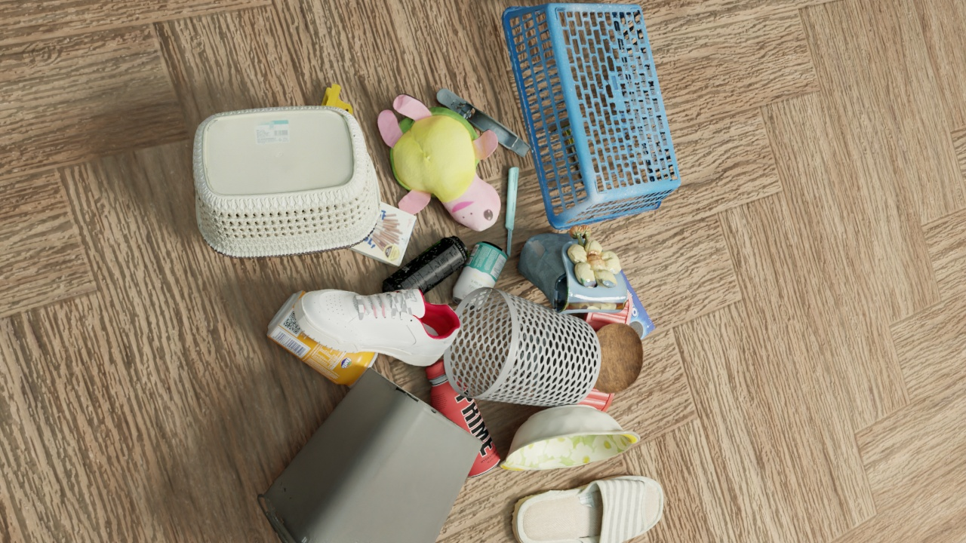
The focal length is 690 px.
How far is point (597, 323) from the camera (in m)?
1.095
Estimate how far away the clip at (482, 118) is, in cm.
104.0
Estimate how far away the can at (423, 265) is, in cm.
103.7
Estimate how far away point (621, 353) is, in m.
1.073
